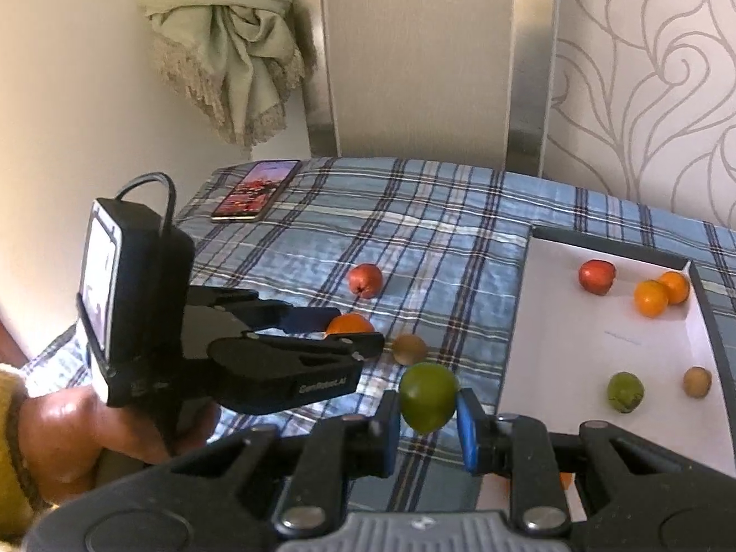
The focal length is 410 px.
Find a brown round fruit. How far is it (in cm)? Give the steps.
Location: (407, 349)
Edge pixels: (393, 355), (424, 342)
Size in pixels = √((424 − 393)² + (355 − 342)²) = 34 px
Actual size ≈ 2.5 cm
Distance = focal length × actual size ÷ size in pixels = 410 × 2.5 ÷ 34 = 30.1 cm
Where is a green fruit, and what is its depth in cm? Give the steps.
Location: (429, 387)
Edge pixels: (420, 433), (433, 363)
Size in pixels = √((433 − 420)² + (433 − 363)²) = 71 px
Actual size ≈ 2.6 cm
Distance = focal length × actual size ÷ size in pixels = 410 × 2.6 ÷ 71 = 15.0 cm
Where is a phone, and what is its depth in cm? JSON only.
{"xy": [248, 202], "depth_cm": 49.5}
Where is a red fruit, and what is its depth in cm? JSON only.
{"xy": [595, 275], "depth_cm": 34.9}
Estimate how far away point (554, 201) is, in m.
0.471
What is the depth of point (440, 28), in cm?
48.3
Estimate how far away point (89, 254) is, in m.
0.137
